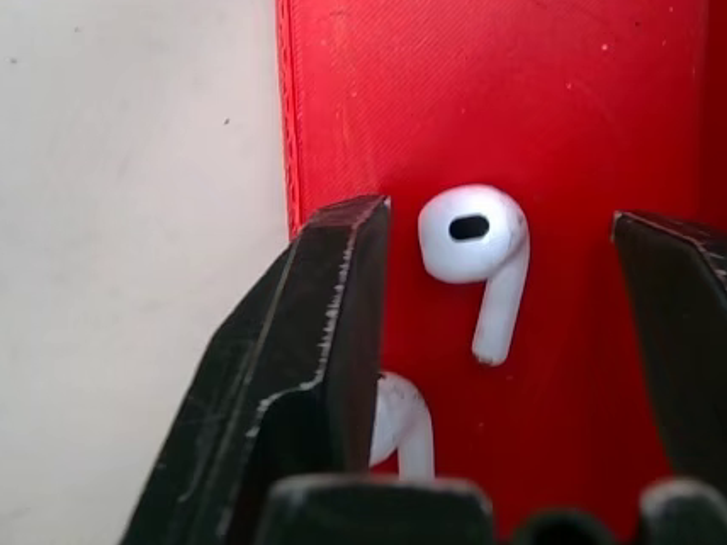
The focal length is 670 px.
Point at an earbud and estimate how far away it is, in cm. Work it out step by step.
Position in the image: (474, 236)
Edge pixels: (466, 188), (492, 364)
Apparent size = √((492 − 466)² + (364 − 188)²) = 178 px
Physical size ≈ 2.8 cm
Distance = focal length × physical size ÷ apparent size = 670 × 2.8 ÷ 178 = 10.5 cm
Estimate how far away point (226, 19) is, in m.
0.10
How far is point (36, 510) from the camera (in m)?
0.11
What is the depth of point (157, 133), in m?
0.11
